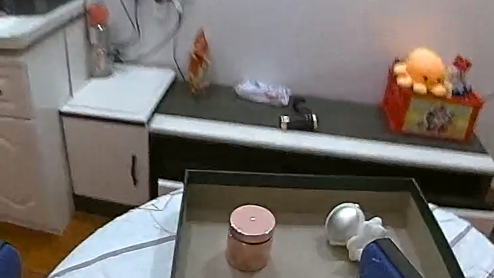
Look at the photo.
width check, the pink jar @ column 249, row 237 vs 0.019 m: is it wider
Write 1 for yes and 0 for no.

1

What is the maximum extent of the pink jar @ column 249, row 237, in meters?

0.068 m.

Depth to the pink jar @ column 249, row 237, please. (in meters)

0.374 m.

